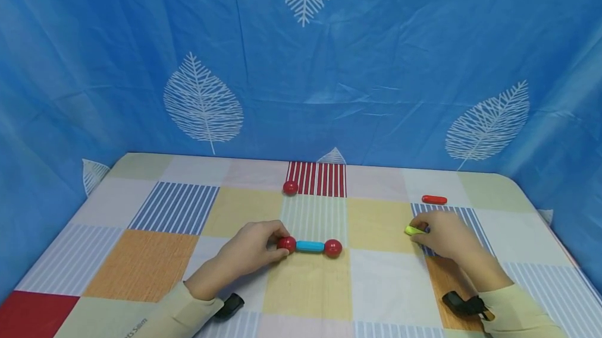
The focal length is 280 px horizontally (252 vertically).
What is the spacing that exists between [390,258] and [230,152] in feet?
1.49

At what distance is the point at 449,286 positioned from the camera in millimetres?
486

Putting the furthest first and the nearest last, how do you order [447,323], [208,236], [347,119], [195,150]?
[195,150]
[347,119]
[208,236]
[447,323]

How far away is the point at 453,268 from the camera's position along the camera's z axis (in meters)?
0.51

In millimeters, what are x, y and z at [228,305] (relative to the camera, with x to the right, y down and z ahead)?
(-111, 232, 417)

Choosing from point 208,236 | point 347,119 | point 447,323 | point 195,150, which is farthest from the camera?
point 195,150

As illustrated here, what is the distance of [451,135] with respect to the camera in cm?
63.9

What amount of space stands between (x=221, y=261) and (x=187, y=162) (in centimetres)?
36.5

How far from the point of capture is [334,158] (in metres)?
0.71

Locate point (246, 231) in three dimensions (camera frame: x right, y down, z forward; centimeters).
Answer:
(-8.8, 11.3, 44.8)

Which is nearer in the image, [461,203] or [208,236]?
[208,236]

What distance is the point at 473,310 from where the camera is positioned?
0.43 metres

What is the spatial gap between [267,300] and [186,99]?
18.01 inches

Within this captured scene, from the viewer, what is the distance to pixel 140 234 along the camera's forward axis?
52.8 cm

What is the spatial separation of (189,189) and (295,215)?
24.9 centimetres

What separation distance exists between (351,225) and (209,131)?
0.40 m

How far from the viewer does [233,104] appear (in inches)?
23.23

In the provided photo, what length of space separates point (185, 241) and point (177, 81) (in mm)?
345

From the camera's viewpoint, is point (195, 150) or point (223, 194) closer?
point (223, 194)

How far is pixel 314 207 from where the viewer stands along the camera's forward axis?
610 millimetres

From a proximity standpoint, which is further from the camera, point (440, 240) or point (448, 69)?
point (448, 69)

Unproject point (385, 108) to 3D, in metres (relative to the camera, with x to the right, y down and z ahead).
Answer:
(0.179, -0.144, 0.600)

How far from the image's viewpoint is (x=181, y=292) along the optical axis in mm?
366
